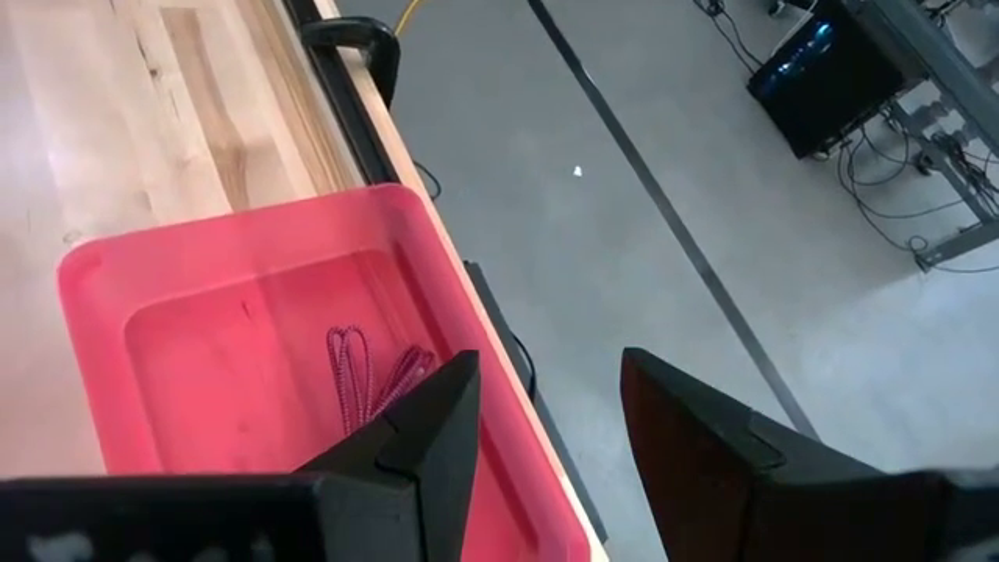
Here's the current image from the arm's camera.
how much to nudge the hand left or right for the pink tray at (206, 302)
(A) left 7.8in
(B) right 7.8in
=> A
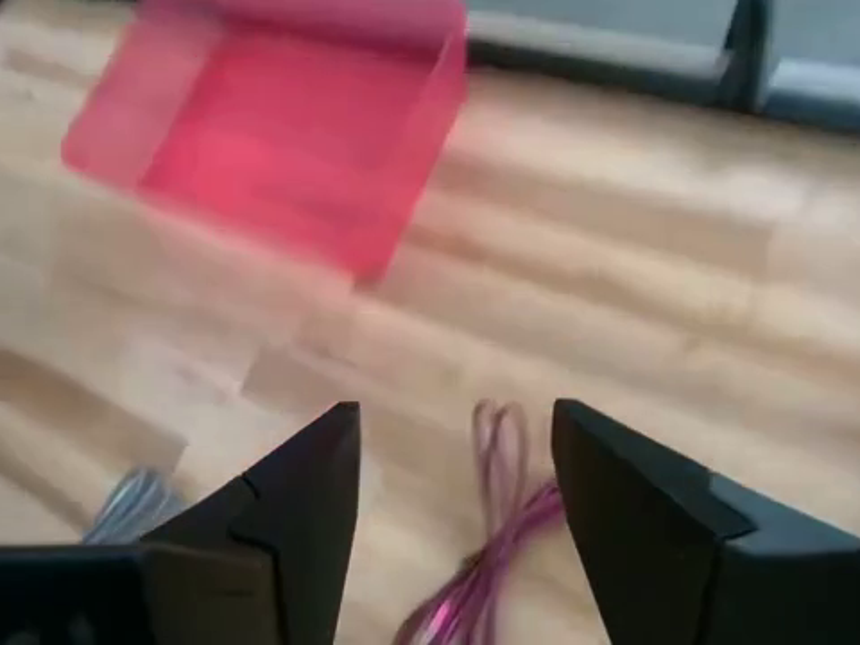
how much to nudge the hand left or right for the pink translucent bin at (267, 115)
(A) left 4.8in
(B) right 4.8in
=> A
